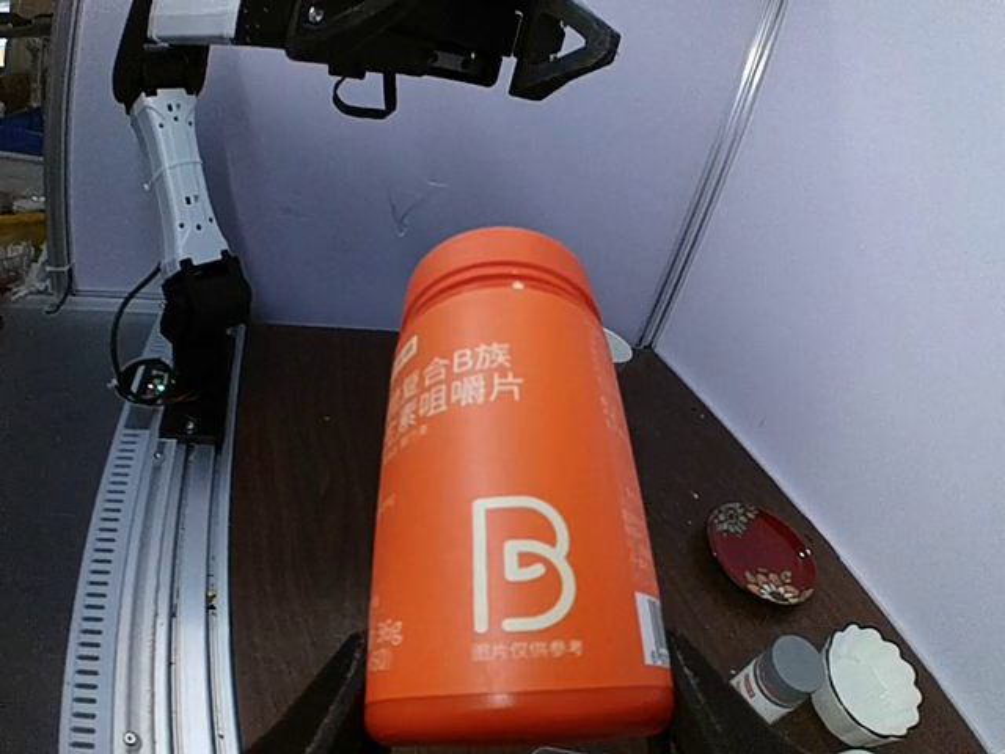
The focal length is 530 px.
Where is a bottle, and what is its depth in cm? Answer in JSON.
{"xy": [518, 616], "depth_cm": 6.4}
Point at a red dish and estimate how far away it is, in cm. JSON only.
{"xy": [759, 550], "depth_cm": 55.7}
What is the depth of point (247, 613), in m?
0.343
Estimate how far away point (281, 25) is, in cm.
27.9
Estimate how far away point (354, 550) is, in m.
0.429
